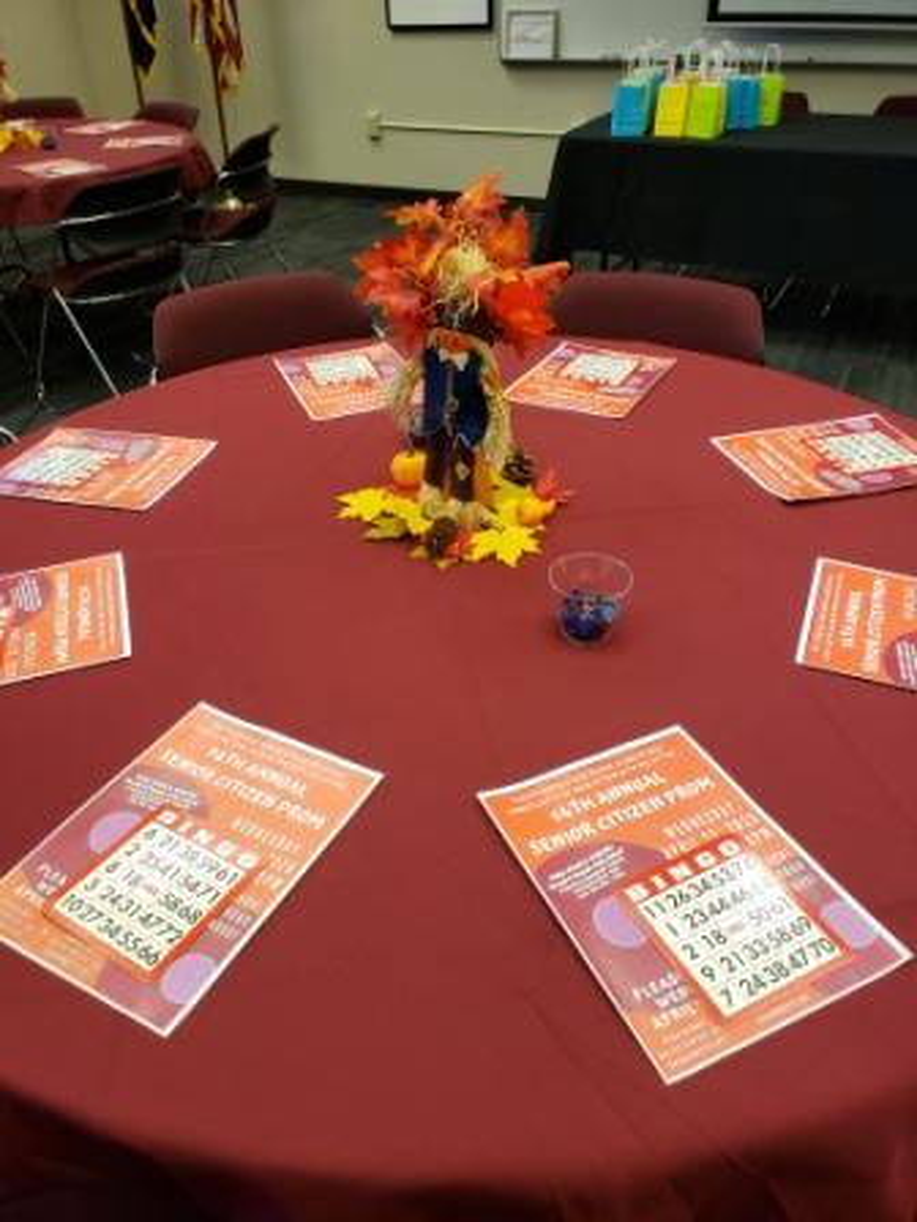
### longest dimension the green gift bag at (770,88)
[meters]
0.20 m

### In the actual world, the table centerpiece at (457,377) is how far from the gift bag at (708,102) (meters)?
2.18 m

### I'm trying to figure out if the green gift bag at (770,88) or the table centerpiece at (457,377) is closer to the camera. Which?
The table centerpiece

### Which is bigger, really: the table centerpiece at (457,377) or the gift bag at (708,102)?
The table centerpiece

